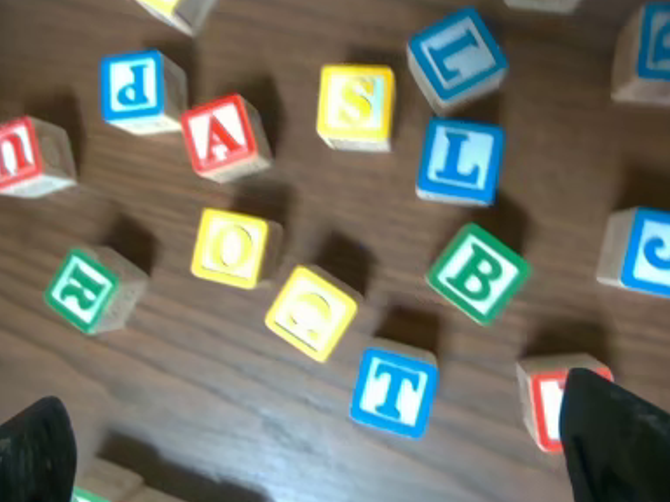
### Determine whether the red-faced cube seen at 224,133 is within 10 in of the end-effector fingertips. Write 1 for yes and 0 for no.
1

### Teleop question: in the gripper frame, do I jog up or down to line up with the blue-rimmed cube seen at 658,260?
Down.

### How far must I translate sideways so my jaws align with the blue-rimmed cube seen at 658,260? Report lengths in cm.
Right by 13.3 cm.

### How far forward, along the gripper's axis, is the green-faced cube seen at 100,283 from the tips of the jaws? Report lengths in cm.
14.9 cm.

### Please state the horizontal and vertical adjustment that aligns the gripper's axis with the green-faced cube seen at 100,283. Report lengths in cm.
Left by 9.0 cm / down by 5.9 cm.

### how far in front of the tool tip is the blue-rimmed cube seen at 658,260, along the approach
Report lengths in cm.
11.4 cm.

